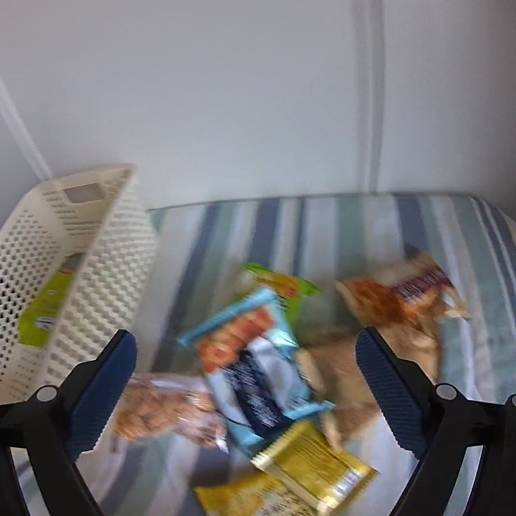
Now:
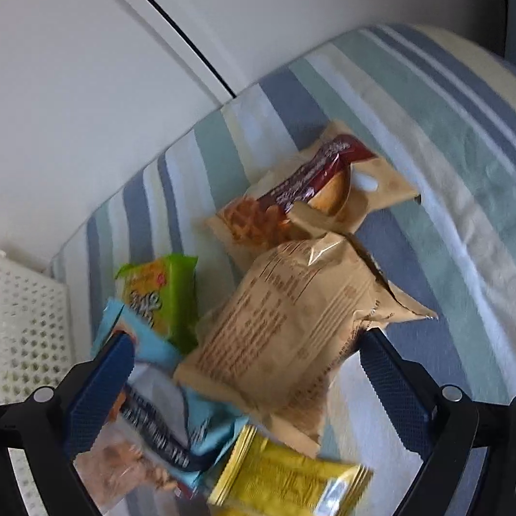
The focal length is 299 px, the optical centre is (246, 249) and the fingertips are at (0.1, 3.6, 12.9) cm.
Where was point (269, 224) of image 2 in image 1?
[391, 307]
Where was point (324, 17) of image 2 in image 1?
[455, 176]
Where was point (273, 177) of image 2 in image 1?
[395, 275]
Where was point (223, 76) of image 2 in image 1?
[379, 176]
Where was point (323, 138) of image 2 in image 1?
[422, 261]
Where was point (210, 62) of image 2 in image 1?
[380, 161]
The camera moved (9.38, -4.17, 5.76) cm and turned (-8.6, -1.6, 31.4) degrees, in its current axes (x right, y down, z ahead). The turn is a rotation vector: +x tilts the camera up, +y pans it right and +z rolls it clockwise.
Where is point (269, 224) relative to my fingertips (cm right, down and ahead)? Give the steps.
Match in image 1: (391, 307)
Lens distortion: too large to triangulate
Estimated depth ≈ 13.5 cm
Right of the camera = (x − centre x) × depth ÷ focal length = (269 − 246) × 13.5 ÷ 299 = 1.0 cm
Down from the camera = (y − centre y) × depth ÷ focal length = (224 − 249) × 13.5 ÷ 299 = -1.1 cm
Offset = (right, down, depth) − fingertips = (1.0, -1.1, 13.5) − (0.1, 3.6, 12.9) = (0.9, -4.7, 0.6) cm
Between the fingers? no
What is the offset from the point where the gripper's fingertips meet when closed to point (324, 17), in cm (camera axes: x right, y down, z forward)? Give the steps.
Match in image 1: (455, 176)
Lens distortion: too large to triangulate
Estimated depth ≈ 19.1 cm
Right of the camera ≈ 6.7 cm
Down from the camera ≈ -19.9 cm
Offset = (right, down, depth) − fingertips = (6.7, -19.9, 19.1) − (0.1, 3.6, 12.9) = (6.6, -23.5, 6.2) cm
Between the fingers? no
